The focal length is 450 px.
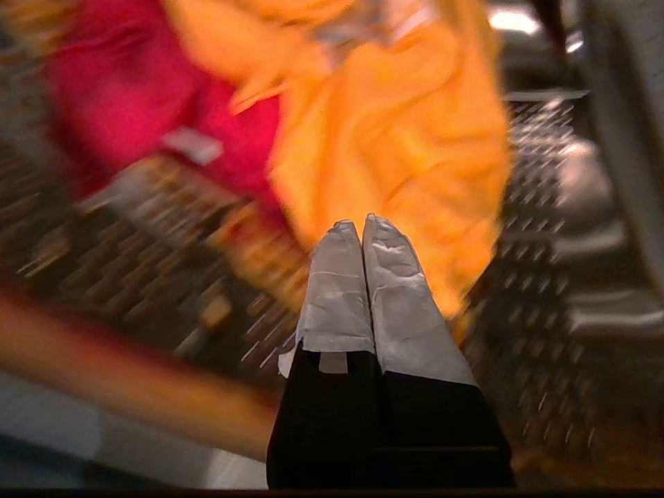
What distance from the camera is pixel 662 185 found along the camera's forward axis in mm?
261

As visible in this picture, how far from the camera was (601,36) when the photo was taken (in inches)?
12.07

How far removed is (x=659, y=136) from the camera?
27.1cm

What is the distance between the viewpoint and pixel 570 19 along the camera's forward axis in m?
0.321

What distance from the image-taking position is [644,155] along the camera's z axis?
274mm

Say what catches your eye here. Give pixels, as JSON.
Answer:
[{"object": "orange garment", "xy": [391, 138]}]
